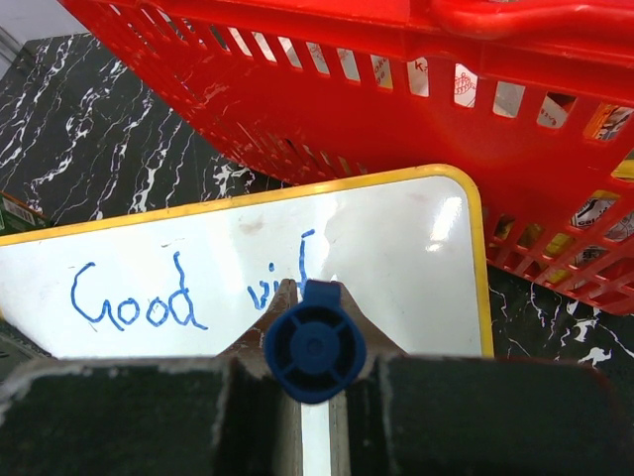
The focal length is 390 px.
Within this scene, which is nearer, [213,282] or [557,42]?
[557,42]

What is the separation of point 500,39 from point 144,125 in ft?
1.63

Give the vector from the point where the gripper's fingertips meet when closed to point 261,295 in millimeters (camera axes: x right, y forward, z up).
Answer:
(-31, 63, -9)

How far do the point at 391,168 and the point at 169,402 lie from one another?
0.21m

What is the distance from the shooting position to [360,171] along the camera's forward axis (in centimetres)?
25.7

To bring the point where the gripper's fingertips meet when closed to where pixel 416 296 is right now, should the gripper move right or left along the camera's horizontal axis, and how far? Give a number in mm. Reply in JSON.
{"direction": "right", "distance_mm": 50}

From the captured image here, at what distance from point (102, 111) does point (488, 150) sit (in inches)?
21.45

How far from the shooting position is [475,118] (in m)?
0.15

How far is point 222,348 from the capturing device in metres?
0.23

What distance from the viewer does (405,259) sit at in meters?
0.19

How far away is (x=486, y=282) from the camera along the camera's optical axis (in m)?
0.19

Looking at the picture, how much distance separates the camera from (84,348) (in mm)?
241

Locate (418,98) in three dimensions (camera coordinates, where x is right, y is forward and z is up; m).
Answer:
(0.039, 0.155, 0.058)

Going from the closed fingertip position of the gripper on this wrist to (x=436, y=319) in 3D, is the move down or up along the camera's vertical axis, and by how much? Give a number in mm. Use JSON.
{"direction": "down", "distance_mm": 20}

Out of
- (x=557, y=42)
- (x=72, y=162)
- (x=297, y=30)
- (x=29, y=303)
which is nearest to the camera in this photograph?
(x=557, y=42)

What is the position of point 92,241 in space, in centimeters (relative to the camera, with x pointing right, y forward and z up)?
(-13.1, 22.1, 0.0)

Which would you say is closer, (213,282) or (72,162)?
(213,282)

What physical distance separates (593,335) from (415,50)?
0.25 m

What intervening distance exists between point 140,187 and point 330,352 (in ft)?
1.46

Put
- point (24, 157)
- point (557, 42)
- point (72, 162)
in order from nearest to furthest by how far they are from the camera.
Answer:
1. point (557, 42)
2. point (72, 162)
3. point (24, 157)

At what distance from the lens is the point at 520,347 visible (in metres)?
0.28

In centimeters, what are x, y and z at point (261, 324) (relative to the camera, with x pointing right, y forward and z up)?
(-1.6, 10.2, -2.2)

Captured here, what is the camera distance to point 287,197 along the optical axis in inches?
7.70

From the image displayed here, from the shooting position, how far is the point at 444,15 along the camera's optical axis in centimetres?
9.7

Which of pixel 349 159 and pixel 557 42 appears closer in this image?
pixel 557 42

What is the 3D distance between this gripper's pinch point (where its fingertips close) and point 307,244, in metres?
0.05

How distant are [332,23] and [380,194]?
0.266ft
